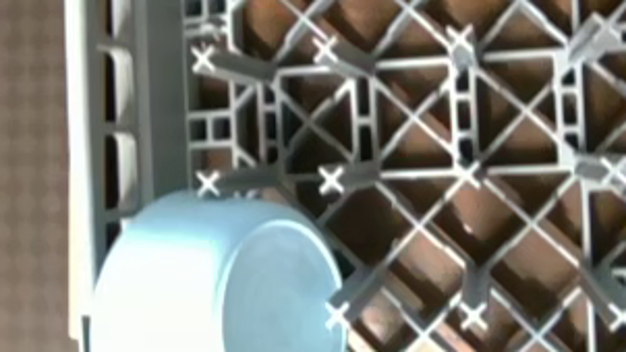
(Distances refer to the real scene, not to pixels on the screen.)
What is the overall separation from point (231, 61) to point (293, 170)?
80mm

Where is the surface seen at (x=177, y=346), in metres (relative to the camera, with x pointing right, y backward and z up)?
(-0.048, -0.243, -0.060)

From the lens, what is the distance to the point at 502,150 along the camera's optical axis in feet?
1.059

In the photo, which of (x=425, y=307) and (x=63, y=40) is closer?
(x=425, y=307)

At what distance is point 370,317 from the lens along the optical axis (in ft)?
1.150

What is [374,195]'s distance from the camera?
343mm

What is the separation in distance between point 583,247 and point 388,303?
0.099 m

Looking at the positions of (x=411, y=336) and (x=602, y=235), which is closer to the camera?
(x=602, y=235)

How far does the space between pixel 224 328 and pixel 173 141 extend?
0.132 m

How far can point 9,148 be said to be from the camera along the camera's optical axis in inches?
15.92

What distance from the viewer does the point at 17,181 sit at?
1.324 feet

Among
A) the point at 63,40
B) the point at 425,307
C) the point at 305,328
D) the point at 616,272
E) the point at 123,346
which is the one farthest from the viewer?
the point at 63,40

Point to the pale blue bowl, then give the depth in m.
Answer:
(220,324), 0.242 m

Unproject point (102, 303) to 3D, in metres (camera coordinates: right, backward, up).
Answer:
(-0.078, -0.255, -0.047)

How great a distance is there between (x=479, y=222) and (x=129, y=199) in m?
0.168

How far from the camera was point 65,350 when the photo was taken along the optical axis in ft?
1.304

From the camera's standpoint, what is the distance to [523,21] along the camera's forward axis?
0.317 meters

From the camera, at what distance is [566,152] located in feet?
1.015
